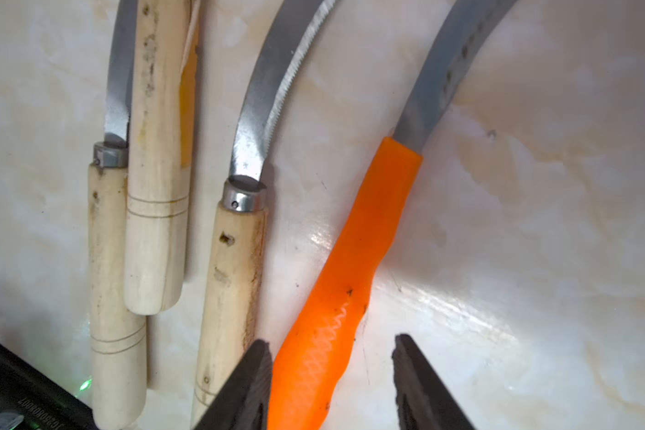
Operator: If I want the fingers aimed exactly at the sickle at pixel (x=350, y=278), how do I shift them without going forward?
Robot: Just 0.2 inches to the right and 0.2 inches up.
Operator: How far is the sickle at pixel (x=350, y=278) beyond where the jaws currently end, along the gripper axis?
Robot: Around 1.1 inches to go.
